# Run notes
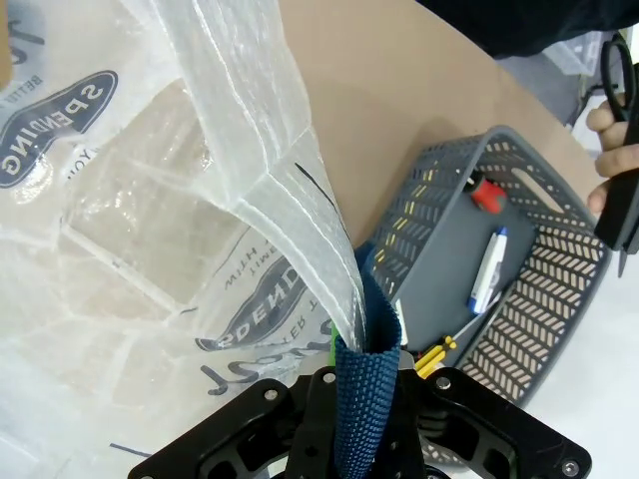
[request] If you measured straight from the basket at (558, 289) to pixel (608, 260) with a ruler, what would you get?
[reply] About 72mm
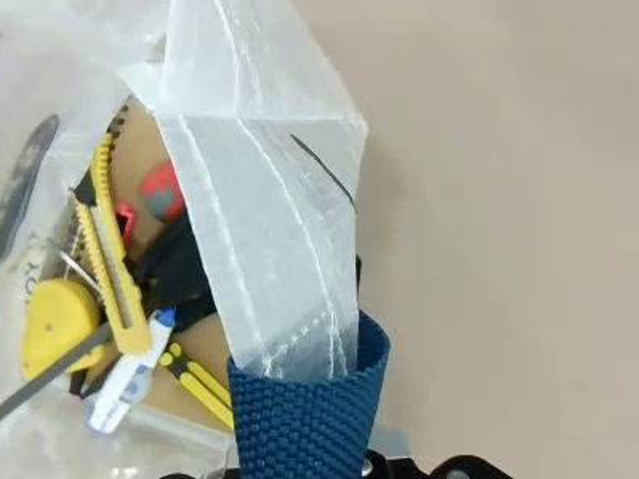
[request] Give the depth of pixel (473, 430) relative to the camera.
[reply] About 394mm
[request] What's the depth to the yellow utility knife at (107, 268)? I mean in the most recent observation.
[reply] About 325mm
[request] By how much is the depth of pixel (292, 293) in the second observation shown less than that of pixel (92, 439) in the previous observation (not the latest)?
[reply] 286mm
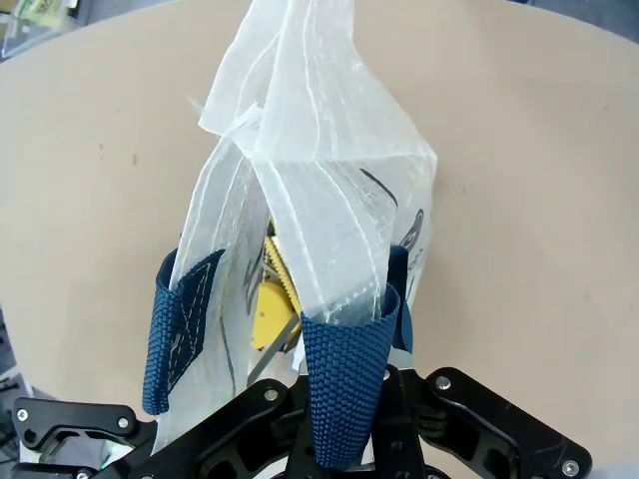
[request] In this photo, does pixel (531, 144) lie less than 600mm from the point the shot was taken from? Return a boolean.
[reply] True
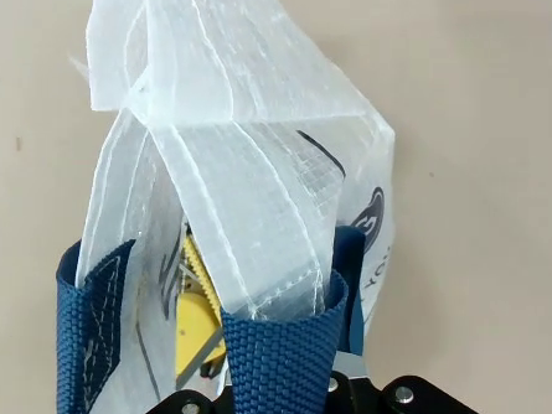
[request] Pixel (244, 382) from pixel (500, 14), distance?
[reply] About 355mm
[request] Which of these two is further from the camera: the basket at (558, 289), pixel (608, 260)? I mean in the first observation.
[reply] The basket at (558, 289)
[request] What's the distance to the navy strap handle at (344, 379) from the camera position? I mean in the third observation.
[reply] About 77mm
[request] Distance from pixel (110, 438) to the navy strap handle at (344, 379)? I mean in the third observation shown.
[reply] About 118mm
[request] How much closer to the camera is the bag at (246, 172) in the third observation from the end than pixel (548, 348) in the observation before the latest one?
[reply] 269mm
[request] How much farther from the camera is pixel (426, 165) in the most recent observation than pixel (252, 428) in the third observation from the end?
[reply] 265mm
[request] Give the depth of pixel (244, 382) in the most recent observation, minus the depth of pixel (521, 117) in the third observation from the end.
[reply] -288mm
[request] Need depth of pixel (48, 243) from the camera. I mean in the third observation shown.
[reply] About 408mm
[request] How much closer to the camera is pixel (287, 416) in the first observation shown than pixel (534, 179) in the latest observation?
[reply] 236mm
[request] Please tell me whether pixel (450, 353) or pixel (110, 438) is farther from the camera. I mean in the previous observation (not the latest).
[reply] Pixel (450, 353)
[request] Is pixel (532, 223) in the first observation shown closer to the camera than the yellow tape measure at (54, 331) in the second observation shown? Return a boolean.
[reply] False
